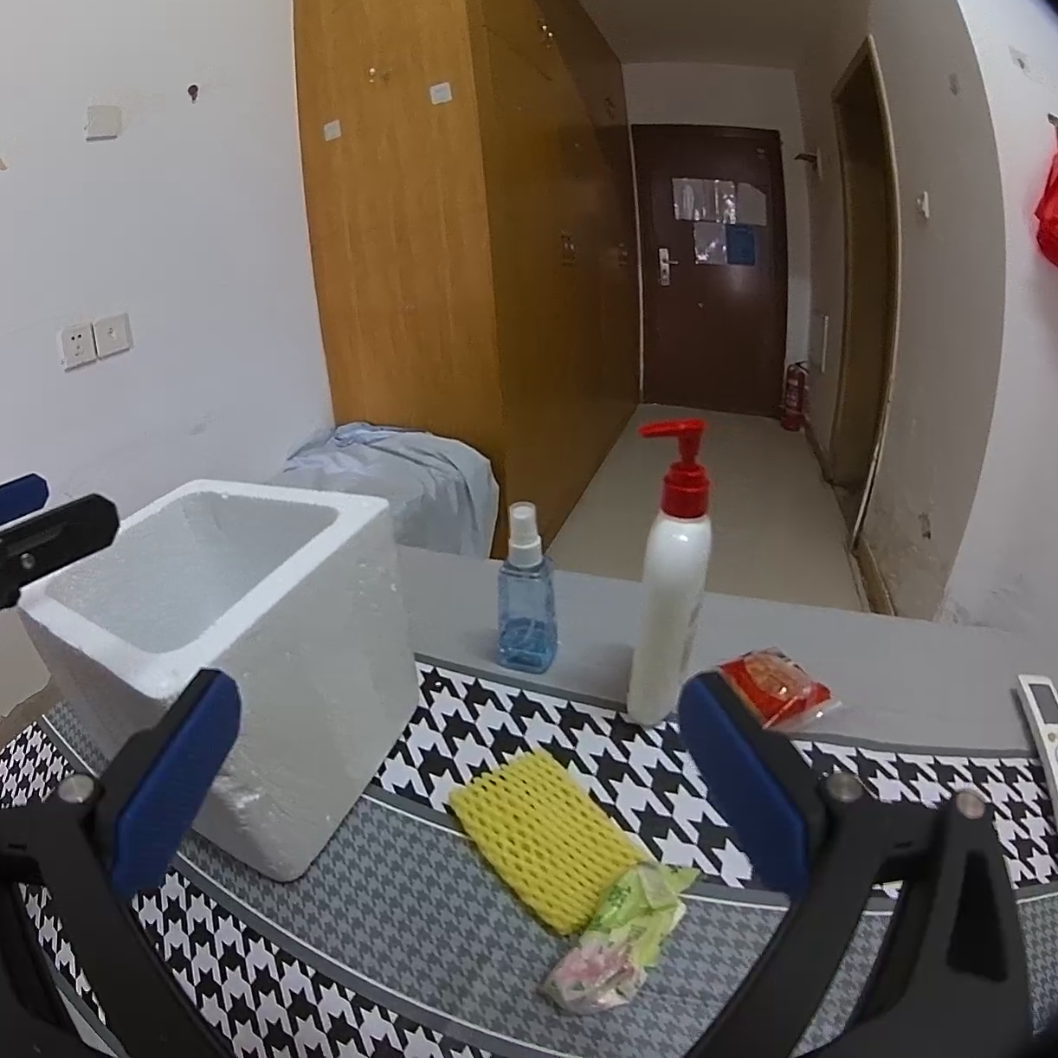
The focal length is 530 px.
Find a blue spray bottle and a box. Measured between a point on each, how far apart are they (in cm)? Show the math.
Blue spray bottle: pixel (525, 609), depth ≈ 36.4 cm
Box: pixel (302, 658), depth ≈ 23.5 cm
Difference across the image ≈ 12.0 cm
Depth difference = 36.4 − 23.5 = 12.9 cm
Distance = √(difference across the image² + depth difference²) = √(12.0² + 12.9²) = 17.6 cm
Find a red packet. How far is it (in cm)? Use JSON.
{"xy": [772, 684], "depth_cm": 30.6}
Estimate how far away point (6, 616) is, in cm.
79.5
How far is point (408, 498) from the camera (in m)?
1.258
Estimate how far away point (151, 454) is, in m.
1.099
